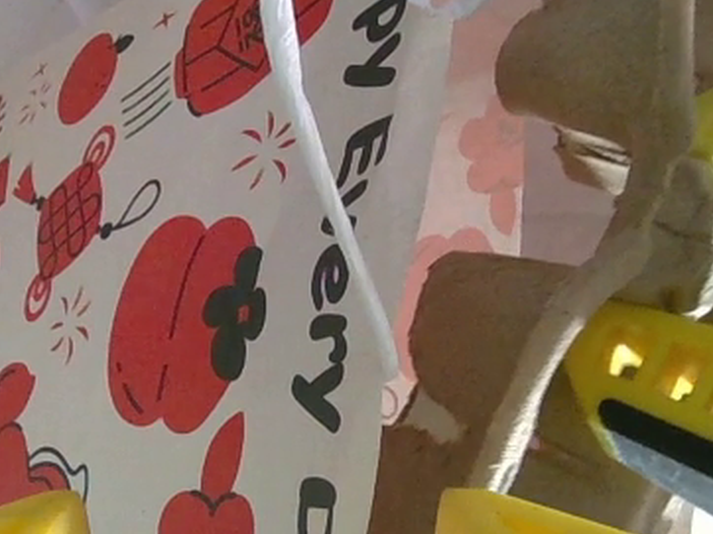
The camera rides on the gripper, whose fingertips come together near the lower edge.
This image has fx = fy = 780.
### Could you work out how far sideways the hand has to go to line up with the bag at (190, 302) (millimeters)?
16 millimeters to the left.

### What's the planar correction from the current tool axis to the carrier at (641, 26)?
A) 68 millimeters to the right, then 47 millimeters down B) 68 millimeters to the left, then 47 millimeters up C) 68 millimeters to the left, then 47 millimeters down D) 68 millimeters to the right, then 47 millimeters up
D)

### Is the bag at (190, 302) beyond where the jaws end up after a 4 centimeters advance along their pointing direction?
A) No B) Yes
B)

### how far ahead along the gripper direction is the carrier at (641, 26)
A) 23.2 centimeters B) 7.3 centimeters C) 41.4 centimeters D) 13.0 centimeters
B)

